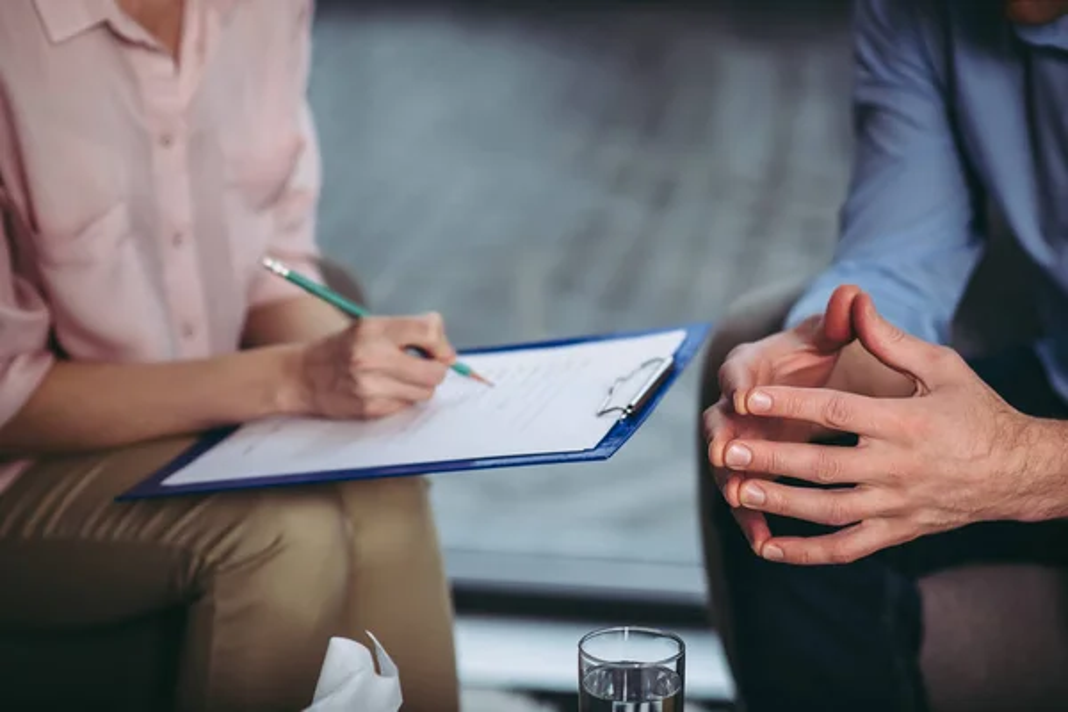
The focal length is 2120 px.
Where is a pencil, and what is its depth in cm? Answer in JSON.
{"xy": [351, 308], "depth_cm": 134.5}
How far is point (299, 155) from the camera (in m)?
1.537
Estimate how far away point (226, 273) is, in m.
1.463
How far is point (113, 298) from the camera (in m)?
1.379
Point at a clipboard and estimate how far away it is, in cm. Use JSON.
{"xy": [620, 399], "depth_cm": 122.3}
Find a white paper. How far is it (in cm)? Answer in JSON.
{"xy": [451, 417], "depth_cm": 127.2}
